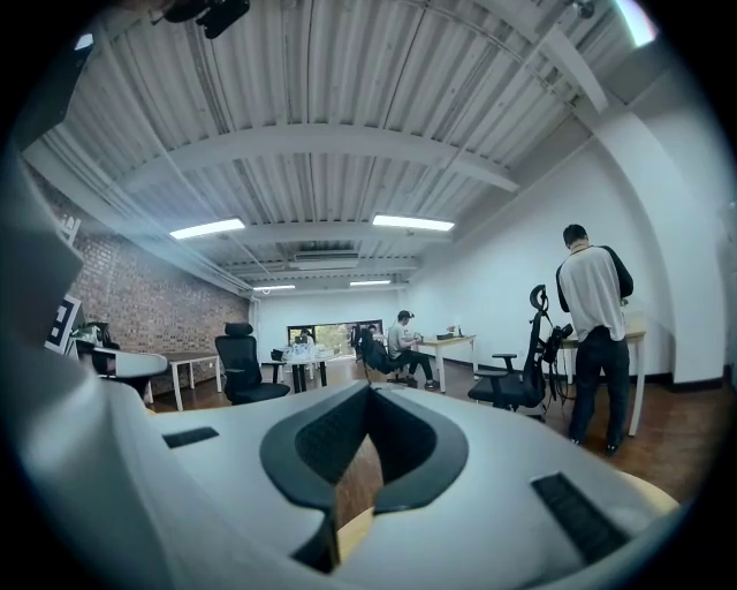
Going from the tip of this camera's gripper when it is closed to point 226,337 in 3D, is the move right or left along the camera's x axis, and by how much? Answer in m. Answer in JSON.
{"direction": "left", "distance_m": 1.447}

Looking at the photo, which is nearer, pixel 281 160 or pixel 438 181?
pixel 281 160

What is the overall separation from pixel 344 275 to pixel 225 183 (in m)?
3.693

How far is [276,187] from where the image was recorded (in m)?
1.849

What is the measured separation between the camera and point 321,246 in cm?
349.6

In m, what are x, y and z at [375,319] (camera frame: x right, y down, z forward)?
(0.088, 0.999, 5.224)

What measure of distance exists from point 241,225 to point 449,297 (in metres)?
3.781

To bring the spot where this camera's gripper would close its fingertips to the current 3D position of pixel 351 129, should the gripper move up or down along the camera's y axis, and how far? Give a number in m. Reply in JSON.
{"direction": "up", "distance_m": 1.495}

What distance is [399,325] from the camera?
8.368ft

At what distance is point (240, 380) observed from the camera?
1227 mm

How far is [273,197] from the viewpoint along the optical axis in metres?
2.019

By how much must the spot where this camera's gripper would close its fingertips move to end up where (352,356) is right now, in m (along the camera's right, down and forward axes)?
(-0.633, 2.154, 5.131)

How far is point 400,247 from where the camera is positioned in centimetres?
403.8

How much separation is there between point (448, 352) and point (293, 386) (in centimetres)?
329.0

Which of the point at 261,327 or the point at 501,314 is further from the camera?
the point at 261,327

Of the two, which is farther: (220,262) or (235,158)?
(220,262)

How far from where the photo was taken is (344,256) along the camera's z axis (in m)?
3.528

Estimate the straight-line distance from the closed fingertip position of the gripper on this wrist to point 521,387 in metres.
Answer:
1.471

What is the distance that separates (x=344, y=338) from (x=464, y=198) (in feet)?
15.889

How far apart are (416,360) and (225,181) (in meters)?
3.546

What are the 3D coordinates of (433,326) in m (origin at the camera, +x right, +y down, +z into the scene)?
(1.511, 0.988, 4.128)

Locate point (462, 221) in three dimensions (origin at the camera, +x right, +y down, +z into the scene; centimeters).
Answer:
(167.1, -122.5, 291.8)

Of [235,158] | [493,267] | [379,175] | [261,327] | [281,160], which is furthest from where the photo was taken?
[261,327]

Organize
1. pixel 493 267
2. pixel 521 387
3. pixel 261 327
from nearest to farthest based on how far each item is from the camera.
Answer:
1. pixel 521 387
2. pixel 493 267
3. pixel 261 327

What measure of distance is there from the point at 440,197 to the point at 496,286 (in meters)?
1.647

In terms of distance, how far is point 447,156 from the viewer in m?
1.447

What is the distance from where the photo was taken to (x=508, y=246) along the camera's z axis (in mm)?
2123
